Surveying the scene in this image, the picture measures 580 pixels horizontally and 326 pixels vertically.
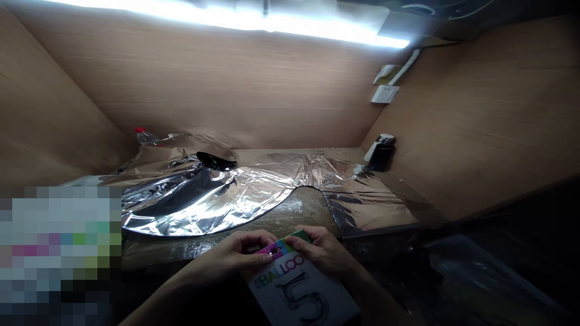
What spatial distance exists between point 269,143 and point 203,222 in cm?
53.4

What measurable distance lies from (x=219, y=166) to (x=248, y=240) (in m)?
0.424

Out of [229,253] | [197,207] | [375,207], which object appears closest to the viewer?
[229,253]

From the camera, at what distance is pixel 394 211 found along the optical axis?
480 millimetres

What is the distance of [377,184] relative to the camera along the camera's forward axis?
0.600m

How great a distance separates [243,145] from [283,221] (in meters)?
0.538

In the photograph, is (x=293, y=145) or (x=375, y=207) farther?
(x=293, y=145)

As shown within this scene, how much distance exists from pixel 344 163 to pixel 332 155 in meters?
0.092

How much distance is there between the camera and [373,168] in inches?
26.51

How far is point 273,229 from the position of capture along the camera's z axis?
1.313ft

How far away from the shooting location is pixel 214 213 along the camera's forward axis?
42.4cm

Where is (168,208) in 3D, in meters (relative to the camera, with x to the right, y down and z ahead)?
(-0.360, 0.179, 0.408)

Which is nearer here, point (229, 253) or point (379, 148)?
point (229, 253)

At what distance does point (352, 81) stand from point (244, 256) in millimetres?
801

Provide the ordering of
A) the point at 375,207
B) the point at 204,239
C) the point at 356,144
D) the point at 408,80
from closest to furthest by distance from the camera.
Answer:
the point at 204,239 < the point at 375,207 < the point at 408,80 < the point at 356,144

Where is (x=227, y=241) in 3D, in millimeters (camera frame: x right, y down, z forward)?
(-114, 185, 248)

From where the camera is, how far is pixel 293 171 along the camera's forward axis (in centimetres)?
61.6

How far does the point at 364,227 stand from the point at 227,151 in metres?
0.702

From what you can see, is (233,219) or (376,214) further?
(376,214)

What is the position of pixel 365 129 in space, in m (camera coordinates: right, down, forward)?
(0.411, -0.243, 0.808)

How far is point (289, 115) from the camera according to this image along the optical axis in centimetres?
67.3

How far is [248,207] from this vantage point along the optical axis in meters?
0.452

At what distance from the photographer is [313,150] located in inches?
31.70
